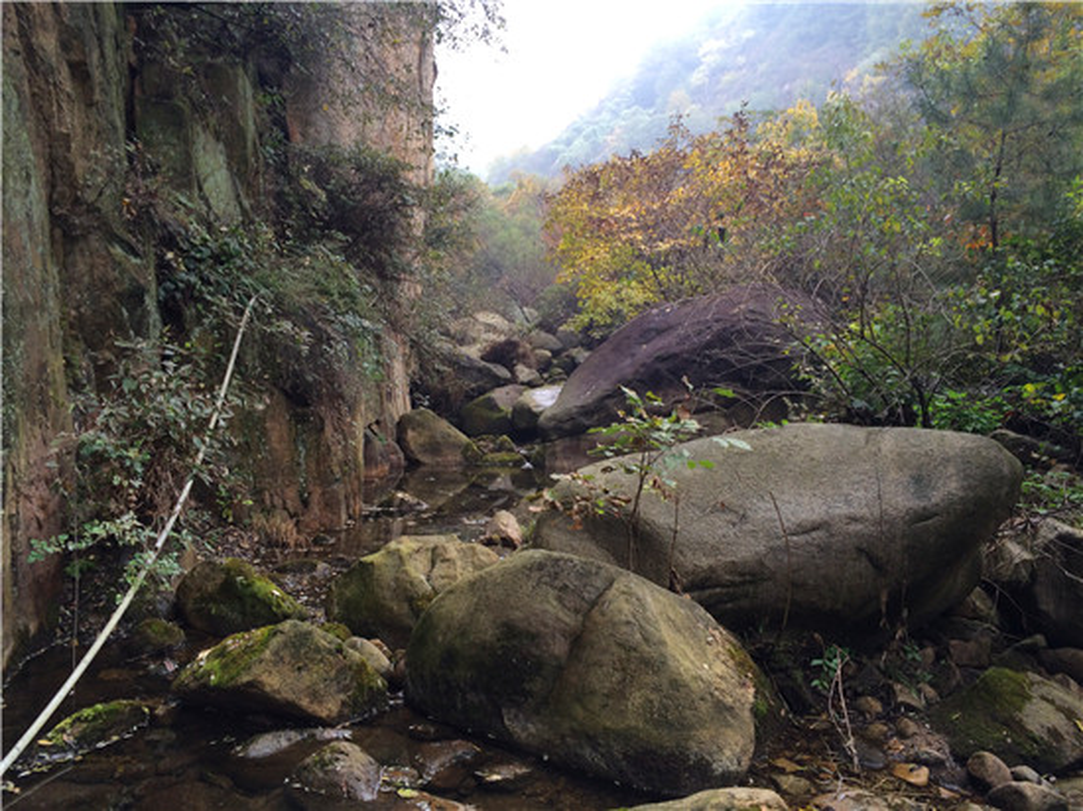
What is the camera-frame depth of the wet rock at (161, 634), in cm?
405.1
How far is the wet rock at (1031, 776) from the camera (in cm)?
286.3
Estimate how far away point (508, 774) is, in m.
2.883
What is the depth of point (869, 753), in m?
3.102
